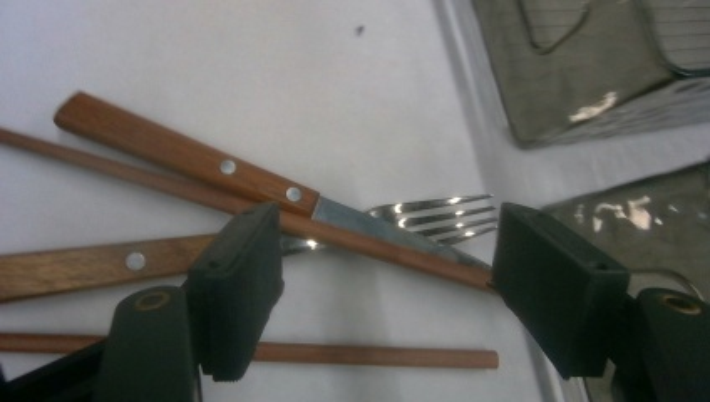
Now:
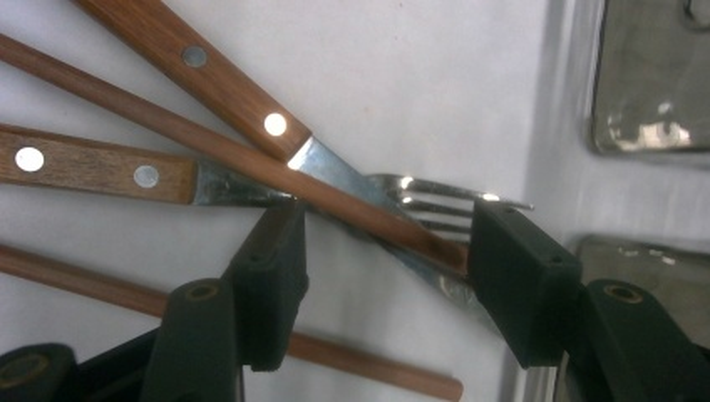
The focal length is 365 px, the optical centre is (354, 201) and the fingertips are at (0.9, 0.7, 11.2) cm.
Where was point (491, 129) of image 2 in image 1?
[443, 154]
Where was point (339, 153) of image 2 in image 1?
[343, 202]
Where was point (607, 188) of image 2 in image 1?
[543, 170]
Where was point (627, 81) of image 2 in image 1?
[522, 95]
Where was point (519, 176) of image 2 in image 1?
[477, 180]
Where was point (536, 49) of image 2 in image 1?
[454, 92]
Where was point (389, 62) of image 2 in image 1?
[357, 130]
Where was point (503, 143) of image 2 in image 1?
[455, 160]
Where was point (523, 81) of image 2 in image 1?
[453, 115]
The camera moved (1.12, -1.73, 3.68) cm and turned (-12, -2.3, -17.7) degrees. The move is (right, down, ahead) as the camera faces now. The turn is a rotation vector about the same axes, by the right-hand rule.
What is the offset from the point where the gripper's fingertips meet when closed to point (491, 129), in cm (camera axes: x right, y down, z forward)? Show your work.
In image 1: (443, 154)
Lens distortion: small
With the camera's turn undone = (443, 154) rotated by (12, 2.3, 17.7) degrees = (485, 107)
Parallax in y = 107 − 129 = -22 px
Pixels from centre = 107 − 201 = -94 px
Depth = (focal length × move down − pixels from centre × move ahead) / parallax = (365 × (-1.73) − (-94) × 3.68) / (-22) = (-631.45 − (-345.92)) / (-22) = -285.53 / (-22) = 13.0 cm
Right of the camera = (x − centre x) × depth / focal length = (491 − 354) × 13.0 / 365 = 4.9 cm
Down from the camera = (y − centre y) × depth / focal length = (129 − 201) × 13.0 / 365 = -2.6 cm
From the fingertips = (right, down, depth) − fingertips = (4.9, -2.6, 13.0) − (0.9, 0.7, 11.2) = (4.0, -3.3, 1.8) cm
Between the fingers? no
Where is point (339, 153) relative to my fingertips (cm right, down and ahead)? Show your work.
In image 1: (343, 202)
Lens distortion: small
With the camera's turn undone = (343, 202) rotated by (12, 2.3, 17.7) degrees = (370, 124)
Parallax in x = 370 − 339 = 31 px
Pixels from centre = 370 − 354 = 16 px
Depth = (focal length × move right − pixels from centre × move ahead) / parallax = (365 × 1.12 − 16 × 3.68) / 31 = (408.8 − 58.88) / 31 = 349.92 / 31 = 11.3 cm
Right of the camera = (x − centre x) × depth / focal length = (339 − 354) × 11.3 / 365 = -0.5 cm
Down from the camera = (y − centre y) × depth / focal length = (153 − 201) × 11.3 / 365 = -1.5 cm
From the fingertips = (right, down, depth) − fingertips = (-0.5, -1.5, 11.3) − (0.9, 0.7, 11.2) = (-1.4, -2.2, 0.1) cm
Between the fingers? no
